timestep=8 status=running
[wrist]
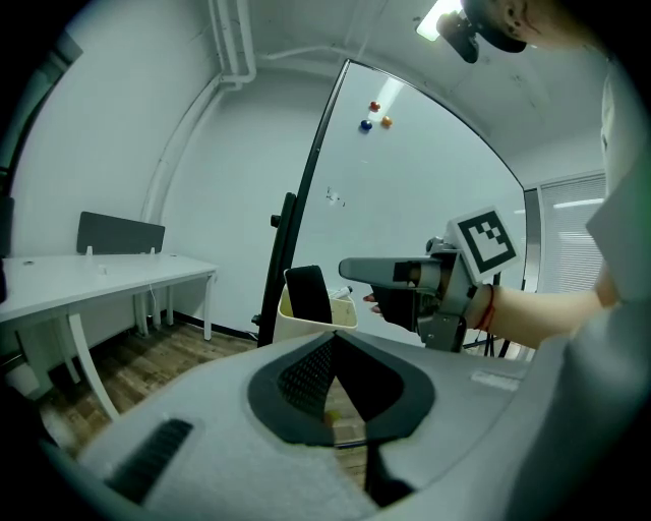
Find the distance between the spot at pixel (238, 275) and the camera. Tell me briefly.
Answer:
1323 millimeters.
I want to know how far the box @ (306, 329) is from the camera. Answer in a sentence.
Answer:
The camera is 194 millimeters from the box @ (306, 329).
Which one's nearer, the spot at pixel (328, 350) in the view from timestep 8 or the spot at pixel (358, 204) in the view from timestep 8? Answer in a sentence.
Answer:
The nearer one is the spot at pixel (328, 350) in the view from timestep 8.
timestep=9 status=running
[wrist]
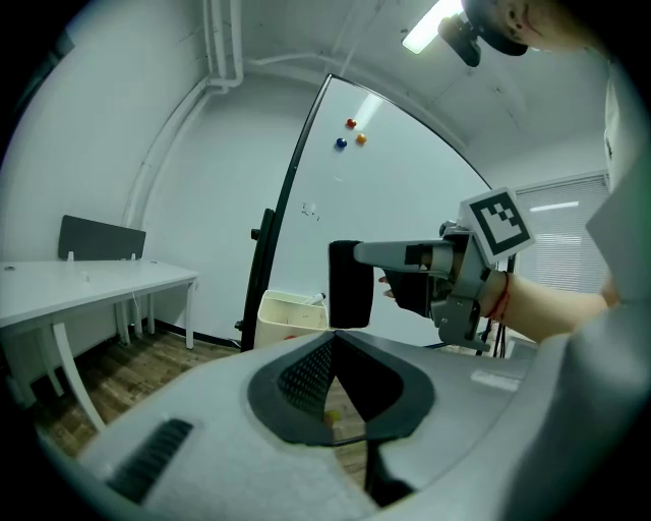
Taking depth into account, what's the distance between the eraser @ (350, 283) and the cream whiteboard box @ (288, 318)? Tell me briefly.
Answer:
Around 161 millimeters, point to point.
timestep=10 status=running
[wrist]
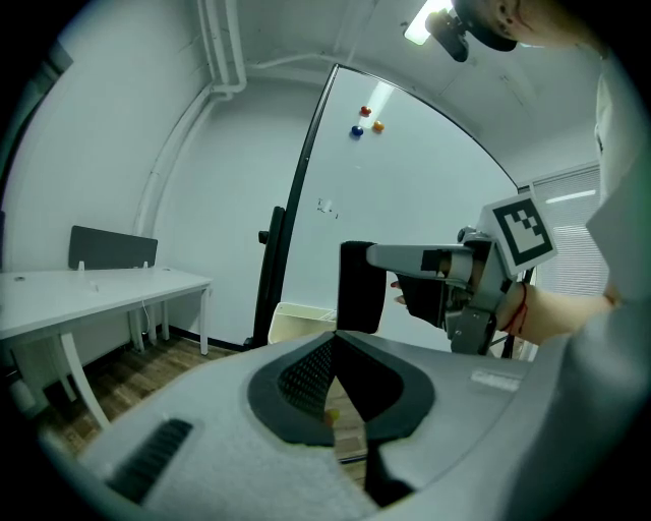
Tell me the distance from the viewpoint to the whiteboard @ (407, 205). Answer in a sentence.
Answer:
It's about 318 millimeters away.
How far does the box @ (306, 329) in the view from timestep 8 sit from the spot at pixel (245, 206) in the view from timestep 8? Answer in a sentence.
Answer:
It's about 1437 millimeters.
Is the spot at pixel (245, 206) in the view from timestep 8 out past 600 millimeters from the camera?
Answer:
Yes
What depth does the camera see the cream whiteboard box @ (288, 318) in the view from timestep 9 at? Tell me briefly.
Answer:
Maybe 277 millimeters.
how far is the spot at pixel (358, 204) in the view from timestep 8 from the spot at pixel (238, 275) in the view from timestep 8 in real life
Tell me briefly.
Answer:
1387 millimeters
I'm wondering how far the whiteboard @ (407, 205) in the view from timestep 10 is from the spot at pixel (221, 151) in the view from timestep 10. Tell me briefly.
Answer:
Roughly 1807 millimeters.
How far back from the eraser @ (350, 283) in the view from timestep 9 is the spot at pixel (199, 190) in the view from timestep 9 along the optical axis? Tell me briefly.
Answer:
About 943 millimeters.
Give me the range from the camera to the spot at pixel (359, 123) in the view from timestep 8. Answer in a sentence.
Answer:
Its depth is about 300 millimeters.
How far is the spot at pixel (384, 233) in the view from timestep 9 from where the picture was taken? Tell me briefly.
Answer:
389 millimeters from the camera.
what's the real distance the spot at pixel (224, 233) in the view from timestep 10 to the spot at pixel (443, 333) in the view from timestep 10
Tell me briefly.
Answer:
Just about 1604 millimeters.
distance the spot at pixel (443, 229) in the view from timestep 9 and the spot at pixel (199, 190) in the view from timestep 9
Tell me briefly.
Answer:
approx 1784 millimeters
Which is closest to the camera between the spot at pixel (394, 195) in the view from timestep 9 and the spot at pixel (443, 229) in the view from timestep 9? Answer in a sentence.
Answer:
The spot at pixel (443, 229) in the view from timestep 9 is the nearer one.
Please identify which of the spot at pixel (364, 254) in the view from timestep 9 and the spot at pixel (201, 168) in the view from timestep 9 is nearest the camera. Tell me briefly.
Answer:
The spot at pixel (364, 254) in the view from timestep 9.
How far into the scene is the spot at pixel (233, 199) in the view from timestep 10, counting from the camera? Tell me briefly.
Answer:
About 1240 millimeters from the camera.
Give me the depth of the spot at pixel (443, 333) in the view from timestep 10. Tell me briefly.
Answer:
Close to 342 millimeters.
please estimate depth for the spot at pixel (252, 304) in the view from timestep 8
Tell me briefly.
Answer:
Close to 1368 millimeters.
